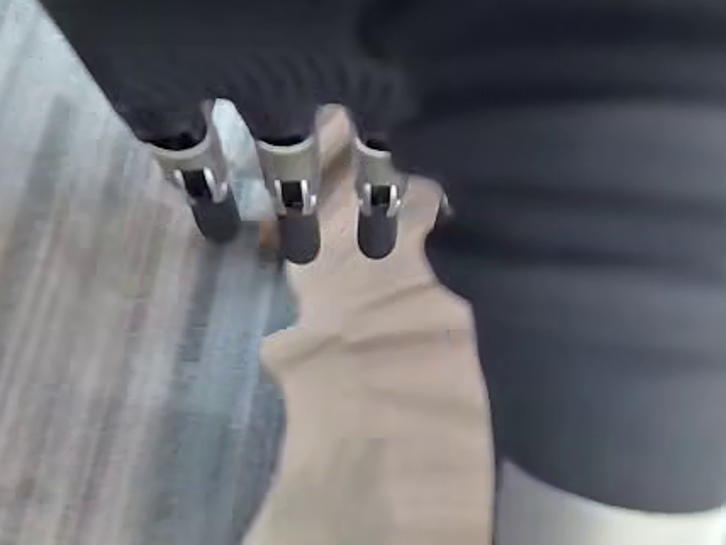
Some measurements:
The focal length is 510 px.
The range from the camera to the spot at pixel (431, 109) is 6.1 centimetres.
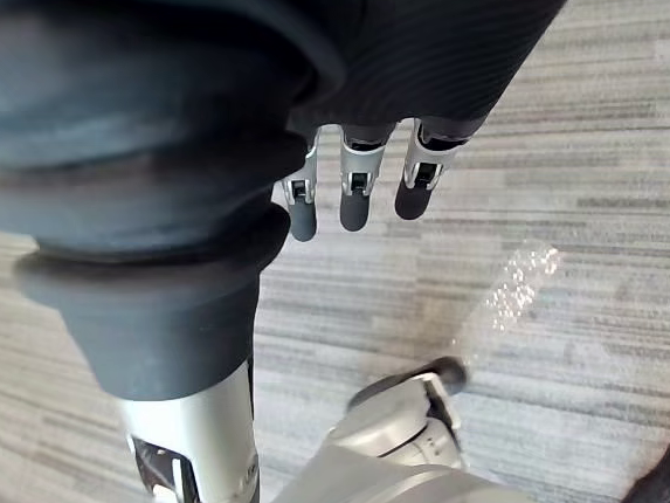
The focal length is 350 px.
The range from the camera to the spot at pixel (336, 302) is 60.7 centimetres.
